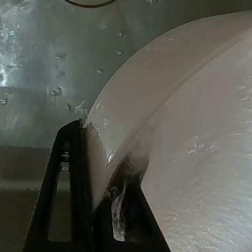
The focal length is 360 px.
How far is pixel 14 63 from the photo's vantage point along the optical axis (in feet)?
1.135

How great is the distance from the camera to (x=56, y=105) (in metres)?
0.384

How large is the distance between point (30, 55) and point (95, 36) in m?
0.072

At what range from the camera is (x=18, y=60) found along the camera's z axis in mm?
347

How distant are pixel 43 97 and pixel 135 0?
137 millimetres

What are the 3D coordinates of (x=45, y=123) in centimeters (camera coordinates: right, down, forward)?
(-8.9, -0.3, 38.3)

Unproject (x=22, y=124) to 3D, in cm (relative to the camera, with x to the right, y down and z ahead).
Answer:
(-11.1, -0.2, 37.0)

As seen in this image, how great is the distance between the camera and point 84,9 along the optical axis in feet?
1.185

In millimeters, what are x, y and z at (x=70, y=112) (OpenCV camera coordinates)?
(-63, -15, 395)

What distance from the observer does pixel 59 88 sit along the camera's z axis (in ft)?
1.243

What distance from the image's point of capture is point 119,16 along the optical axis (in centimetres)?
38.0

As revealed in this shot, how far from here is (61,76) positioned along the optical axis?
0.375 metres

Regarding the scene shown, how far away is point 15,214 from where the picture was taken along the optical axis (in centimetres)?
34.9

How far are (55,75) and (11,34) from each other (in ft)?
0.209

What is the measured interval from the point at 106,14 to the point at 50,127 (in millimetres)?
131

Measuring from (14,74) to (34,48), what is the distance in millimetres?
33

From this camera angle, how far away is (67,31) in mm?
361

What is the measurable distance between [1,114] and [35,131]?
43 mm
